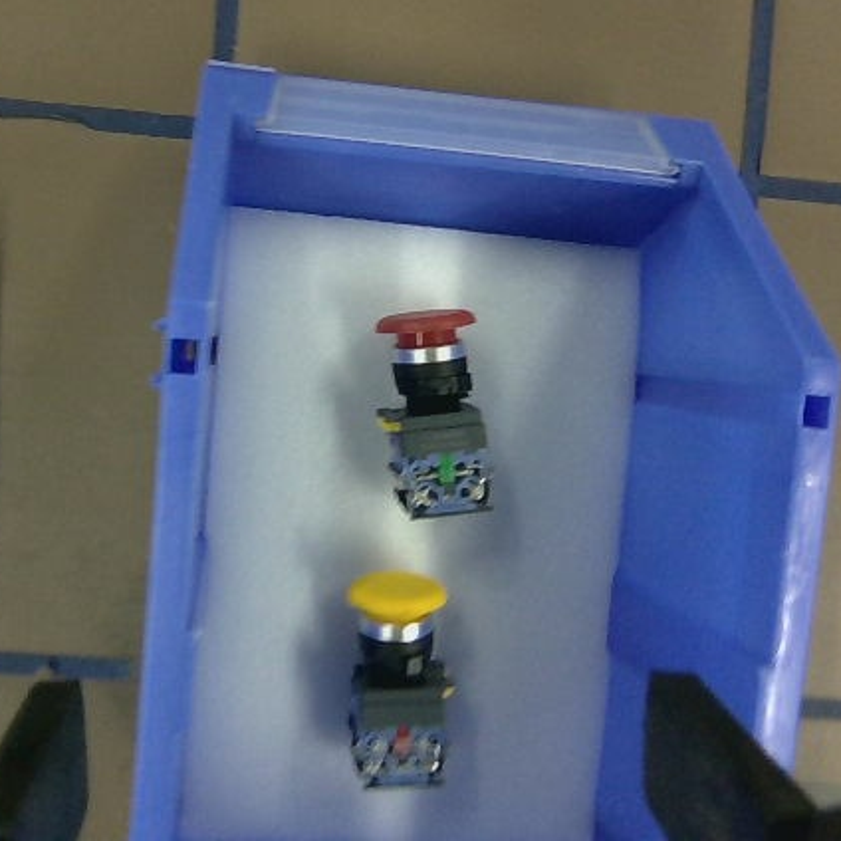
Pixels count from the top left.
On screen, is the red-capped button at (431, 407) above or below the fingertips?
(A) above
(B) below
(A)
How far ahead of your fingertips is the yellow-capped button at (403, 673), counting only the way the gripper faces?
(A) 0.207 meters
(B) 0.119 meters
(A)
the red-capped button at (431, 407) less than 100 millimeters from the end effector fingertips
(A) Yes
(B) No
(B)
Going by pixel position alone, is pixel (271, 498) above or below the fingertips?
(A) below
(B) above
(B)
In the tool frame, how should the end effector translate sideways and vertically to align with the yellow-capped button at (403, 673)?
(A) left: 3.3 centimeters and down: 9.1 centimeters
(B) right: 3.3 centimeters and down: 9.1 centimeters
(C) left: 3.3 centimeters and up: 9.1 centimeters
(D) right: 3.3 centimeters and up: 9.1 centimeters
(B)
